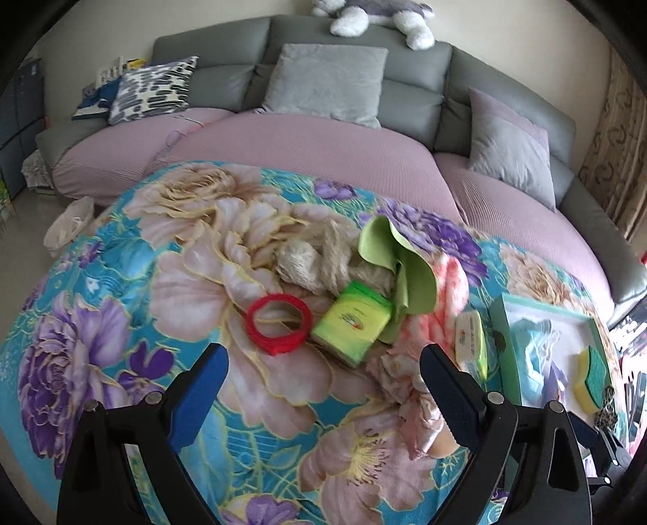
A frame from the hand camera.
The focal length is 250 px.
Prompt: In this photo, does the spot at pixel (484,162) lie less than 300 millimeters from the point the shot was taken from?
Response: No.

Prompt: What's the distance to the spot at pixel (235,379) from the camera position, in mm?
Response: Around 181 millimeters.

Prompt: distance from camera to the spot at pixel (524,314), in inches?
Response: Around 10.0 inches.

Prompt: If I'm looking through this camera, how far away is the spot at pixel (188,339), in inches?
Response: Around 7.6 inches.

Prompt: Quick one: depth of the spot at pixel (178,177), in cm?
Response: Around 34.7 centimeters.

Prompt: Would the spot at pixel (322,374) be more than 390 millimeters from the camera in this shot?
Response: No.

